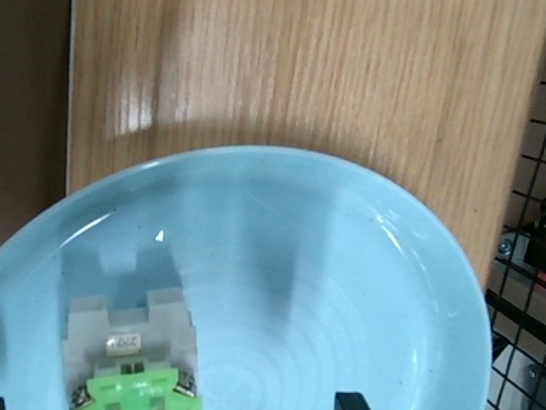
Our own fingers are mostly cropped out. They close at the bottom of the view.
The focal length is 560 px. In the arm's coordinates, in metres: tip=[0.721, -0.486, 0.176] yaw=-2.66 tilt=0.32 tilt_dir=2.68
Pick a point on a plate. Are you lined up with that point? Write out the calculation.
Plate: pixel (326, 285)
Going straight down, the gripper lands at: (174, 406)
Offset right in the picture ~ 0.056 m
Offset up in the picture ~ 0.023 m
Picture right, in the arm's axes = (cos(yaw), sin(yaw)) = (cos(-2.66), sin(-2.66)) = (-0.886, -0.463)
Picture up, in the arm's axes = (-sin(yaw), cos(yaw)) = (0.463, -0.886)
Move = offset right * picture right + offset up * picture up = 0.056 * (-0.886, -0.463) + 0.023 * (0.463, -0.886) = (-0.039, -0.046) m
Goal = tip + move = (0.721, -0.486) + (-0.039, -0.046) = (0.682, -0.532) m
Distance to move = sqrt((-0.039)**2 + (-0.046)**2) = 0.060 m
Lined up (within 0.02 m)? 0.060 >= 0.02, so no
